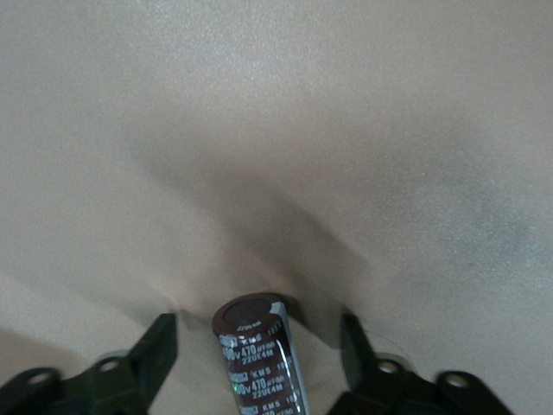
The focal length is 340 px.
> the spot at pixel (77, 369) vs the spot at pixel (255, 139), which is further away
The spot at pixel (77, 369)
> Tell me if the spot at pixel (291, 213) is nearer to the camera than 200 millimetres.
Yes
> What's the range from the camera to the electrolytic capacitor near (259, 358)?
126 millimetres
